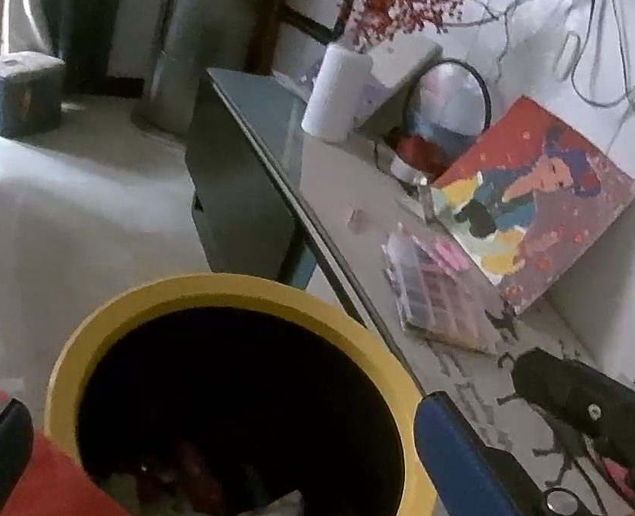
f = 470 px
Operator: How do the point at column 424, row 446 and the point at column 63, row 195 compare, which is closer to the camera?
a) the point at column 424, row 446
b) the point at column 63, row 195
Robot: a)
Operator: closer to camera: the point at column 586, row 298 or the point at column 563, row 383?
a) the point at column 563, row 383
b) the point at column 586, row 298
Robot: a)
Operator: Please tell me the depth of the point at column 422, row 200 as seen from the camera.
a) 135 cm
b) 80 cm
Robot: b)
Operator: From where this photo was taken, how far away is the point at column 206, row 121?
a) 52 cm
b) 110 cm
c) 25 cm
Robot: b)
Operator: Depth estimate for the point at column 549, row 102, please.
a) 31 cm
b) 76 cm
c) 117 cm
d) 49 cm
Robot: b)
